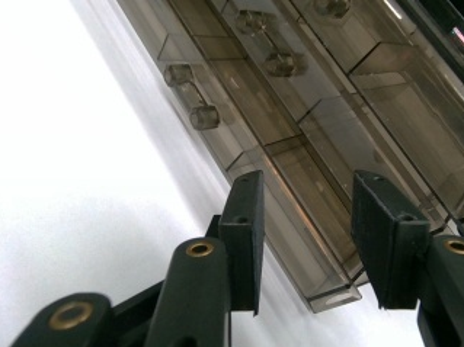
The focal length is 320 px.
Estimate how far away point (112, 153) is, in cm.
13.2
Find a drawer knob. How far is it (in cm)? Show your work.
Position in the image: (205, 115)
Endpoints: (173, 65), (211, 129)
Size in the image = sqrt((211 - 173)^2 + (129 - 65)^2) = 74 px
True size: about 3.4 cm
Depth = focal length * true size / size in the image = 320 * 3.4 / 74 = 14.7 cm
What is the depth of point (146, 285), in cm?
11.6
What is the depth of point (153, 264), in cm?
12.0
